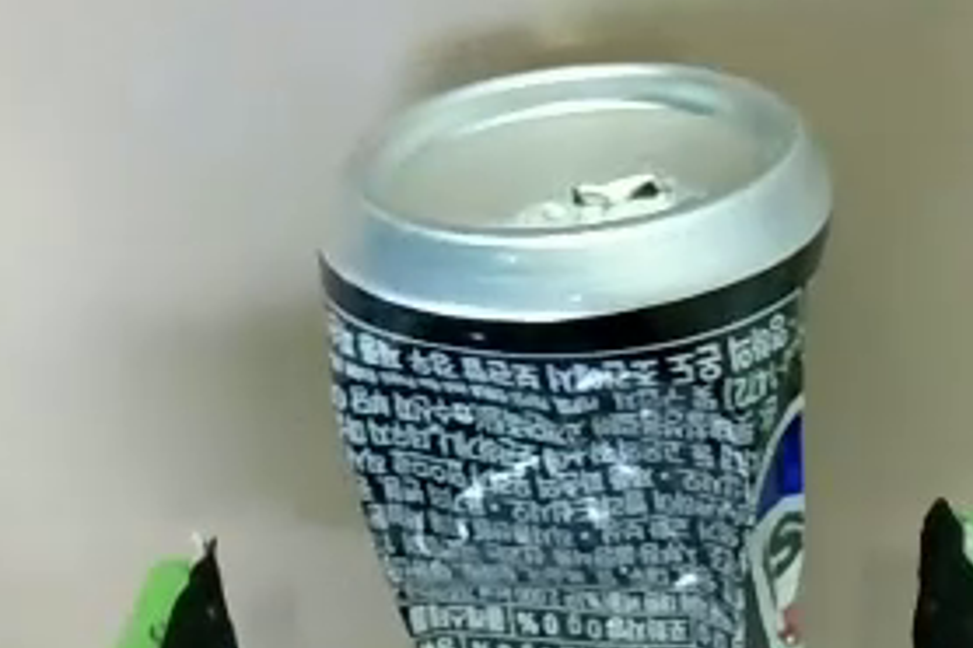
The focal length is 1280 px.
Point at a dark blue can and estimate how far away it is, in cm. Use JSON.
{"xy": [579, 457], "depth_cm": 11.5}
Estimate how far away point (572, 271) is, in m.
0.109
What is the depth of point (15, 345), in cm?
16.5
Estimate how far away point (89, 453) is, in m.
0.172
